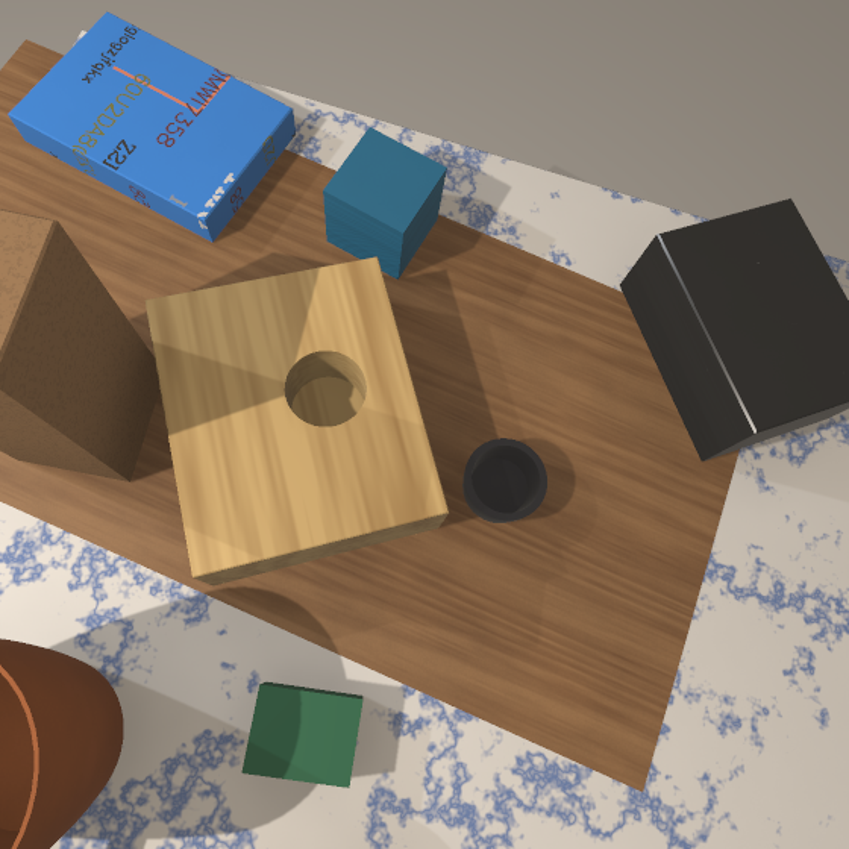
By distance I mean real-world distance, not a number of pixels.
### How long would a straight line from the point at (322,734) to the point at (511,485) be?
5.2 inches

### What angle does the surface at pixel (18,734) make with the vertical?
90°

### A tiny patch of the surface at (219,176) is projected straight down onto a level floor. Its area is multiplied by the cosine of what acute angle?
0°

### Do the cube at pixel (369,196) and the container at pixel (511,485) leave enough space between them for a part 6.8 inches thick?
No

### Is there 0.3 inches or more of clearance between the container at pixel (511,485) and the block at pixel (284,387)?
Yes

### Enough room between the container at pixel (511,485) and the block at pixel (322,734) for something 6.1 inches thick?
No

